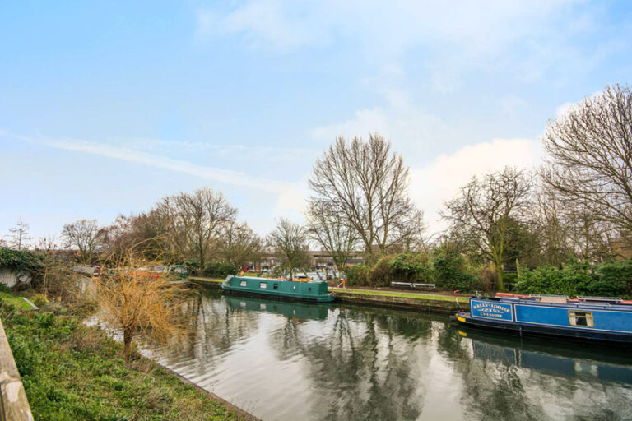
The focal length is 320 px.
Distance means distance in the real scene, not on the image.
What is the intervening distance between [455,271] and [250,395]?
1838 centimetres

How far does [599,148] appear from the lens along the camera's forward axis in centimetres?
1567

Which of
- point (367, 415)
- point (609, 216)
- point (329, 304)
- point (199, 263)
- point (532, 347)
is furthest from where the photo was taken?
point (199, 263)

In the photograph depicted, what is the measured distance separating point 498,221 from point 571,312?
29.0ft

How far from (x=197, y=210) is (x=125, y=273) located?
35374mm

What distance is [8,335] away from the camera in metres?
5.13

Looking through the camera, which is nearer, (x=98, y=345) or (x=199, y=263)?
(x=98, y=345)

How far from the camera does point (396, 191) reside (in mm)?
30078

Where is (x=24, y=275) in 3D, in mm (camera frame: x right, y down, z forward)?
(-15505, 3477, 16969)

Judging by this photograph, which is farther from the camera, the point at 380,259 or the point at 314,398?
the point at 380,259

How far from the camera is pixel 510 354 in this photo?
37.0 feet

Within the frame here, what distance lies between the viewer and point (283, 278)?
32.9 meters

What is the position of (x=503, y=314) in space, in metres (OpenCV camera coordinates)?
(8.21, 4.57, 14.01)

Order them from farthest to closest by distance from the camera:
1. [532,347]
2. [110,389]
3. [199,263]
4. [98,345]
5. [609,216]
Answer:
[199,263]
[609,216]
[532,347]
[98,345]
[110,389]

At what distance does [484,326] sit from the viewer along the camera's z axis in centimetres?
1429

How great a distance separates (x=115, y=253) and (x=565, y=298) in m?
17.2

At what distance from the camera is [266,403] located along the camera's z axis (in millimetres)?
7605

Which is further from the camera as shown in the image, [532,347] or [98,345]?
[532,347]

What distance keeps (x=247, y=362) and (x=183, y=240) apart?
107ft

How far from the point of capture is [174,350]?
1134 centimetres

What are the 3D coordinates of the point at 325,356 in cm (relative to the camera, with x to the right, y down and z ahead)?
(33, 508, 1109)

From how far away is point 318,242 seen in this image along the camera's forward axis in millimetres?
33250

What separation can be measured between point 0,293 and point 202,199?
28.9 meters
